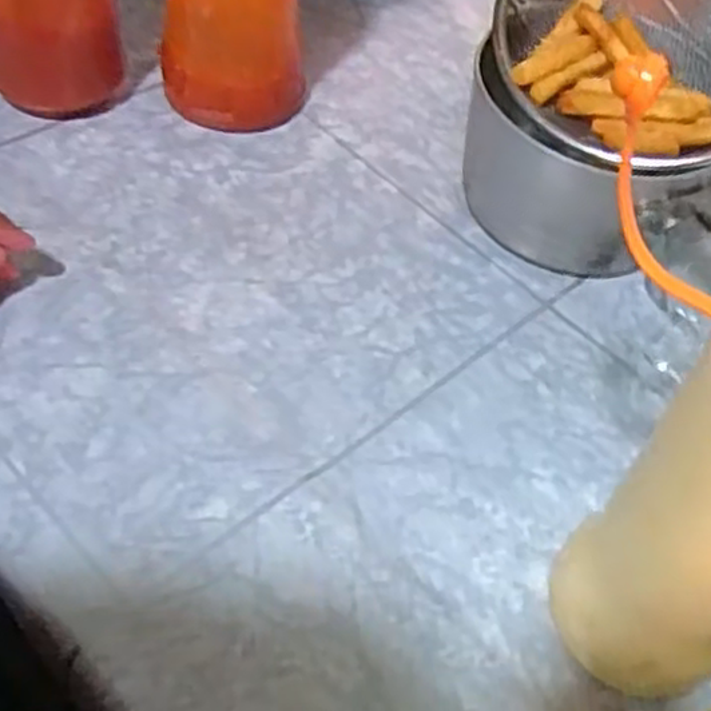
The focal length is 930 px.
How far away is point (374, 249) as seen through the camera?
1.702 feet

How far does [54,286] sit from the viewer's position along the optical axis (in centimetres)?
47.5

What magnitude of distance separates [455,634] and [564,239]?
0.713 feet

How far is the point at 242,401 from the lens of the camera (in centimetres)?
45.1

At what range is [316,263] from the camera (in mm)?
508

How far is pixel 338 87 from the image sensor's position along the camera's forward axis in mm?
608

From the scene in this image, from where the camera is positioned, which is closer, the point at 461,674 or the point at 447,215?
the point at 461,674

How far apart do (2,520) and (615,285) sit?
33.7 centimetres

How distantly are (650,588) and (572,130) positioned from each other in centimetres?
25.9

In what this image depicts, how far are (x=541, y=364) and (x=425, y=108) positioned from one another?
0.21 metres

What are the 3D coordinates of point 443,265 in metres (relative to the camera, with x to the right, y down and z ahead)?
(0.050, -0.052, 0.519)

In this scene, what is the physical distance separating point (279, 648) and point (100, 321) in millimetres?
184

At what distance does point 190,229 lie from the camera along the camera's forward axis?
51.6 cm

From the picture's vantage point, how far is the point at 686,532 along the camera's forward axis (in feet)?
1.02

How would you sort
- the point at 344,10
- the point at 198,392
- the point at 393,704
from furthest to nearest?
1. the point at 344,10
2. the point at 198,392
3. the point at 393,704

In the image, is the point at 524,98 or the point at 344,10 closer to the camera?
the point at 524,98

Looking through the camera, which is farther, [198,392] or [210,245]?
[210,245]

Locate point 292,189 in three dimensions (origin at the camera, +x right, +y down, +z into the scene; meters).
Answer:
(-0.037, -0.099, 0.544)

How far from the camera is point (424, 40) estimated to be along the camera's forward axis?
644 millimetres

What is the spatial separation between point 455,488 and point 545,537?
4.6 cm

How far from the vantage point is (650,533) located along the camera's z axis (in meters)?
0.33

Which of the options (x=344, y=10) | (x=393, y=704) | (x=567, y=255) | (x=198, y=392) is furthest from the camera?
(x=344, y=10)

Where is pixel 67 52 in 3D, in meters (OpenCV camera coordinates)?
(-0.160, -0.169, 0.513)
